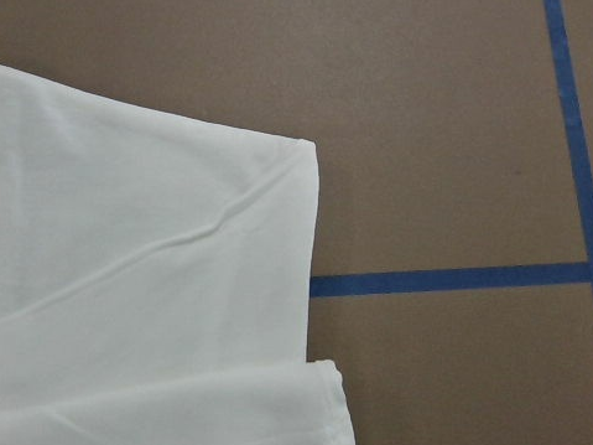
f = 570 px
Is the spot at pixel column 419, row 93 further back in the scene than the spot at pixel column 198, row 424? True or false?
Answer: True.
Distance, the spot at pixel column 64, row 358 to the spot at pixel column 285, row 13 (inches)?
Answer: 7.9 inches.
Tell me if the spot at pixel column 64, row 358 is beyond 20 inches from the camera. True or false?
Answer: False.
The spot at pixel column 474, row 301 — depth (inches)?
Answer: 11.0 inches.
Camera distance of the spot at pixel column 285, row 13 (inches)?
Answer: 11.7 inches.
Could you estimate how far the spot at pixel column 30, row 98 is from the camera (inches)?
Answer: 10.8 inches.
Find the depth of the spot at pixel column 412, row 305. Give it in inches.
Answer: 10.8 inches.
